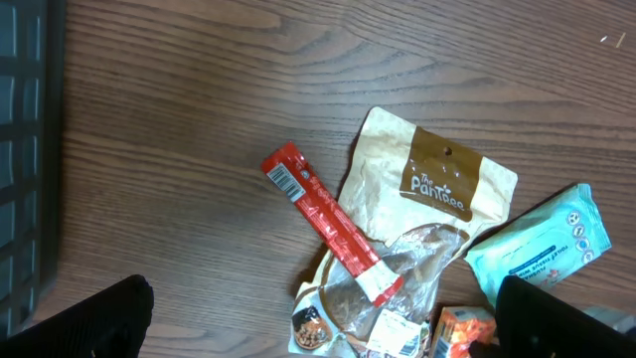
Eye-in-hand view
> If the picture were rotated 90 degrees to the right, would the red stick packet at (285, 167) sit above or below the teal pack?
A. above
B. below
A
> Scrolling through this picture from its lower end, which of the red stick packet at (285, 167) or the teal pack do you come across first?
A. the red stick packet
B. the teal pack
B
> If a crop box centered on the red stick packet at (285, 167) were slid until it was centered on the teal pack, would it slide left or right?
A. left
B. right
B
